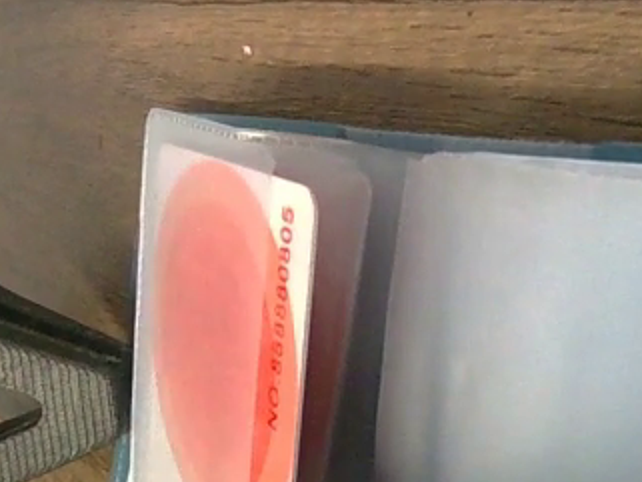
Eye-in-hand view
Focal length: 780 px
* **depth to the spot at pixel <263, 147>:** 4.4 inches.
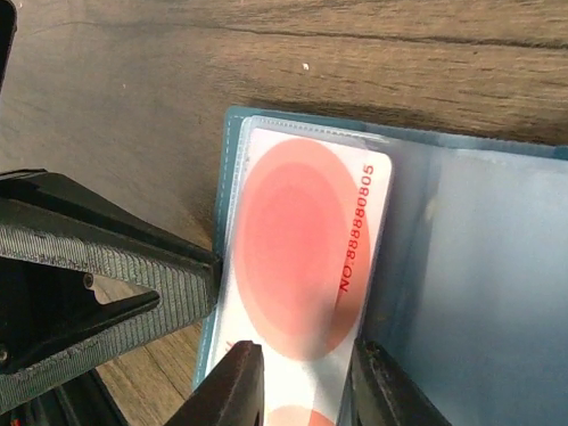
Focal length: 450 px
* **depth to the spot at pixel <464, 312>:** 3.4 inches.
